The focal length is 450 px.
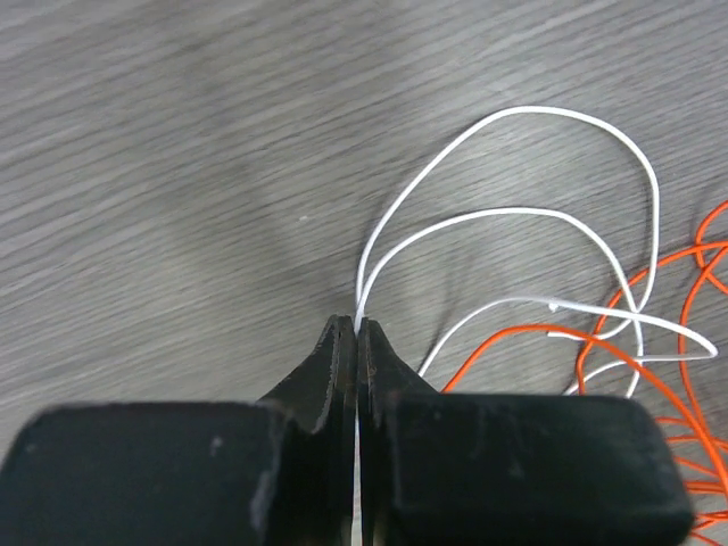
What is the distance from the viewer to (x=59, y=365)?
6.21 inches

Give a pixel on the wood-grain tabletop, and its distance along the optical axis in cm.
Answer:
(171, 171), 13.9 cm

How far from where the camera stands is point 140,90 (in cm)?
13.1

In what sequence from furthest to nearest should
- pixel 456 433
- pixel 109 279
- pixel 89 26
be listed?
pixel 109 279
pixel 89 26
pixel 456 433

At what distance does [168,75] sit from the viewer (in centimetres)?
13.0

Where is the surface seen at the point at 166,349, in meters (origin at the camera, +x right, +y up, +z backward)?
(-0.071, -0.027, -0.159)

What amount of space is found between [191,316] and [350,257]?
0.059 meters

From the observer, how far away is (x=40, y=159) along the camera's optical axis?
13.5cm

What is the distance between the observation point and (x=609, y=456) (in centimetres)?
3.2

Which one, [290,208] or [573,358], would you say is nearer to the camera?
[290,208]

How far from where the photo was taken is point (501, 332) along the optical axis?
16.4 centimetres

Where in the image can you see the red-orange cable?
(531, 329)

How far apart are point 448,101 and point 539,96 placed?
2.9 cm

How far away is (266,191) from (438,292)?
0.225ft

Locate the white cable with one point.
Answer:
[526,109]

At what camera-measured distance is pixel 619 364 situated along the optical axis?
0.175 m

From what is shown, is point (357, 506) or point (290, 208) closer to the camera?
point (290, 208)

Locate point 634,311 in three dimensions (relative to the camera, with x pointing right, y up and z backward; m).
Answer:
(0.101, -0.013, -0.166)

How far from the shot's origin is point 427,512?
3.1 centimetres

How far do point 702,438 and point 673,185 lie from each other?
0.101 metres
